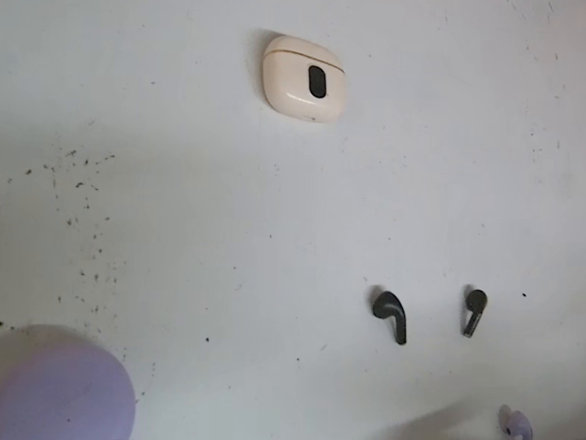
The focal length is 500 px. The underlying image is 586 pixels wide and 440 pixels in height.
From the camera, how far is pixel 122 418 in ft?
0.663

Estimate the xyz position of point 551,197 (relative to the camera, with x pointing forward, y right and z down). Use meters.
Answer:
(0.443, 0.245, -0.020)

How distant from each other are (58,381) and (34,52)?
0.134m

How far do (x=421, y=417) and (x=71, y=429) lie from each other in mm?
195

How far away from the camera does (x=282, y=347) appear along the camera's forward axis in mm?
265

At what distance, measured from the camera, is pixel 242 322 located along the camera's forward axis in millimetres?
257

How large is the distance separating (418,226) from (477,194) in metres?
0.080

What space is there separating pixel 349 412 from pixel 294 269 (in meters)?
0.078

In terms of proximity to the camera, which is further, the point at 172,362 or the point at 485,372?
the point at 485,372

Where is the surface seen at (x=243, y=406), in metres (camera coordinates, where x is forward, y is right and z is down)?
(0.247, -0.022, 0.082)

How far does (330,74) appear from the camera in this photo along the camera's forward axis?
0.967ft

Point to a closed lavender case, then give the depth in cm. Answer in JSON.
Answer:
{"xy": [58, 412], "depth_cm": 19.0}

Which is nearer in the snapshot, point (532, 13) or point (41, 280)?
point (41, 280)

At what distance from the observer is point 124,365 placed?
225mm

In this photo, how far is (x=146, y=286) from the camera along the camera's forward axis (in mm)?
237

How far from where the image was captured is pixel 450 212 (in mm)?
361

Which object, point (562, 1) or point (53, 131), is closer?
point (53, 131)

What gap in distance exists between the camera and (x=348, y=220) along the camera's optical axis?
1.008 feet
